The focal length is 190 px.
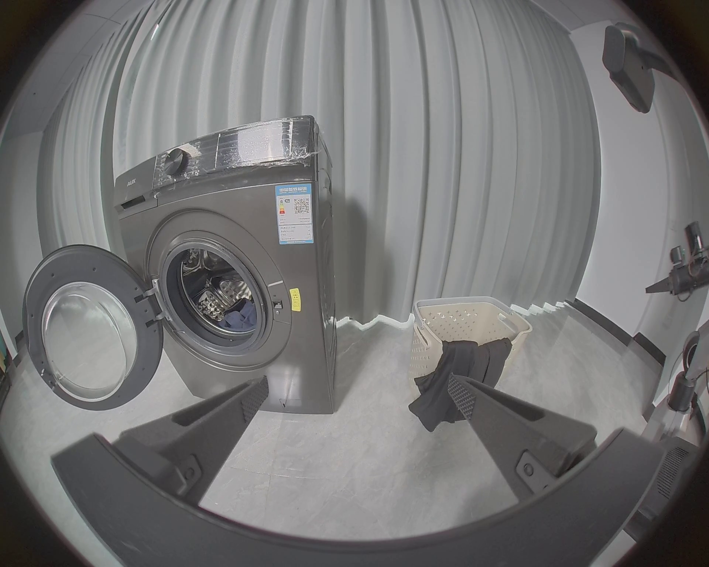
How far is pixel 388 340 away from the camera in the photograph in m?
1.004

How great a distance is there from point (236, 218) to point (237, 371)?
0.446 m

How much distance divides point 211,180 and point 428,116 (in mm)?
939

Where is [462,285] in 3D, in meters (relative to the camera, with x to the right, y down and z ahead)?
(0.646, 0.017, 1.059)

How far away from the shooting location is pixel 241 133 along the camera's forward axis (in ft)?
0.876

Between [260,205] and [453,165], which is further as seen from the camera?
[453,165]

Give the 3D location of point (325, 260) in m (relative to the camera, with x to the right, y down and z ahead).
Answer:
(-0.067, -0.053, 0.446)

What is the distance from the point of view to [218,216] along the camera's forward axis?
33.1 cm

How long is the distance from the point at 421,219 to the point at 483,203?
37.4 centimetres

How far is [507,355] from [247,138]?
2.682ft

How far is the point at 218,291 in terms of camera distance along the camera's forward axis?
721 mm

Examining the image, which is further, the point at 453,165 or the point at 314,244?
the point at 453,165

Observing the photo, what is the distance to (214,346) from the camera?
1.528 ft

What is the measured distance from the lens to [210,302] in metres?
0.669

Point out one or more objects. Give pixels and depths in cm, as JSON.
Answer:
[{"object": "washing machine", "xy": [243, 221], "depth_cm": 33.4}, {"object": "drum", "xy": [213, 294], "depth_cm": 70.0}]

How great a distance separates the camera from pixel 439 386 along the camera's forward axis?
0.455m

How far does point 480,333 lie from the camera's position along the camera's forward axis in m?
0.725

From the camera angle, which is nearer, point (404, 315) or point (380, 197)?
point (380, 197)
